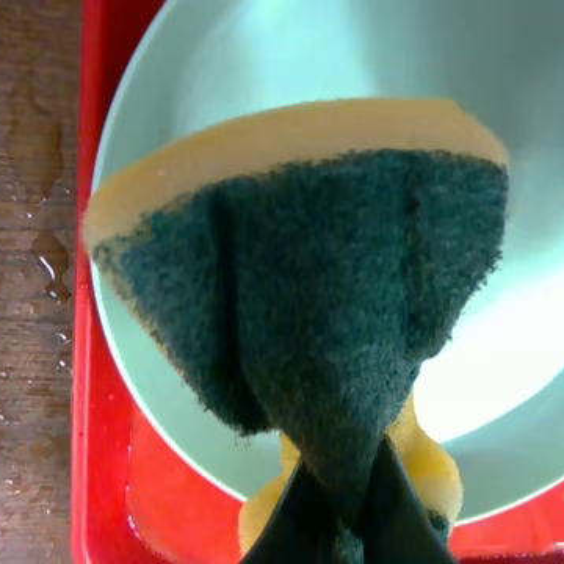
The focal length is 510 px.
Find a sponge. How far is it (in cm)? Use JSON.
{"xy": [295, 237], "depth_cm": 6.4}
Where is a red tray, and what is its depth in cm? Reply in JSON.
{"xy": [152, 516], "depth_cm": 16.9}
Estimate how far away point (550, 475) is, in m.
0.180
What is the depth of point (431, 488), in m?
0.106
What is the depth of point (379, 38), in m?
0.136
